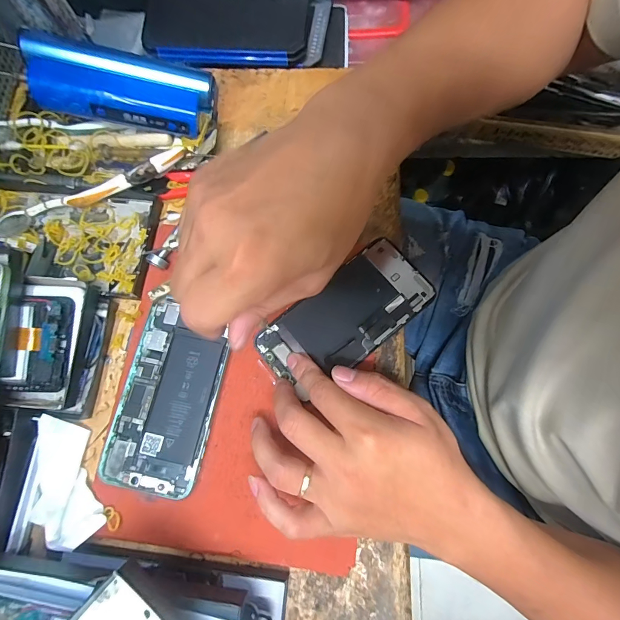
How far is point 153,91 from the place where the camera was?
30.9cm

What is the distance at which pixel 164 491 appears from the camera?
25.5 centimetres

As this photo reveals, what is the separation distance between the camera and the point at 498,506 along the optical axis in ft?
0.735

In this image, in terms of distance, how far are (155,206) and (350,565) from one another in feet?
1.093

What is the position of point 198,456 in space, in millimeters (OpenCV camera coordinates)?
(-83, 109, 261)

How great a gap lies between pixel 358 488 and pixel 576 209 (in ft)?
2.365

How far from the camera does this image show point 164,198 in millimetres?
324

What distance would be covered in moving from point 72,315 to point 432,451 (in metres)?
0.278

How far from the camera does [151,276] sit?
30.5 centimetres

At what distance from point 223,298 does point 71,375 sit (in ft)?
0.623

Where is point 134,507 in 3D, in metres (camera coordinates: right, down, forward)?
(-0.128, 0.145, 0.258)

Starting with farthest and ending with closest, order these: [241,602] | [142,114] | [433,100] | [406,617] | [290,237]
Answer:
[142,114], [406,617], [241,602], [433,100], [290,237]

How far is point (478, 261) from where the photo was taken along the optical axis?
420 millimetres

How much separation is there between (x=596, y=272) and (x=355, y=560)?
0.839ft

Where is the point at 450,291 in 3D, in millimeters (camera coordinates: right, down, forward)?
(172, -22, 425)

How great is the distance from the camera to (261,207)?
157mm

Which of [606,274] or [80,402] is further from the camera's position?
[80,402]

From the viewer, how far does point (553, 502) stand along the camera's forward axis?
0.317m

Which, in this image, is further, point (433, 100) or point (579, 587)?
point (579, 587)

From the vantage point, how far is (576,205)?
655 mm

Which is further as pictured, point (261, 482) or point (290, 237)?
point (261, 482)

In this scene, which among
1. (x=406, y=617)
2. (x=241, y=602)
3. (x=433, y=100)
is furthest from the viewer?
(x=406, y=617)

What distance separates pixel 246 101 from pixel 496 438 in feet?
1.363
